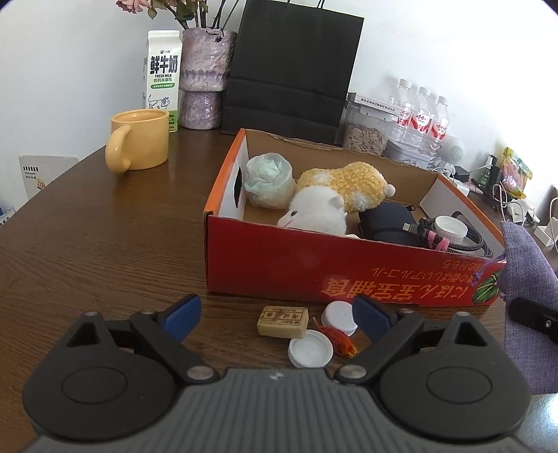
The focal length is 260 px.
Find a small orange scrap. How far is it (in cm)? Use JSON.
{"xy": [344, 346], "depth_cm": 16.3}
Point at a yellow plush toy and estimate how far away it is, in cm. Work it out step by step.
Position in the image: (363, 187)
Endpoints: (342, 168), (349, 212)
Size in pixels = √((349 - 342)² + (212 - 168)²) = 45 px
Physical size ≈ 4.9 cm
Distance from the camera = focal length × physical size / size in pixels = 260 × 4.9 / 45 = 28.3 cm
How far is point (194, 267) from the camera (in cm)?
21.5
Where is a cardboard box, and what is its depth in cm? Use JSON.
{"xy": [253, 257], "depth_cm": 16.9}
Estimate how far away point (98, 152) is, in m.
0.379
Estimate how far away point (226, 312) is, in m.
0.184
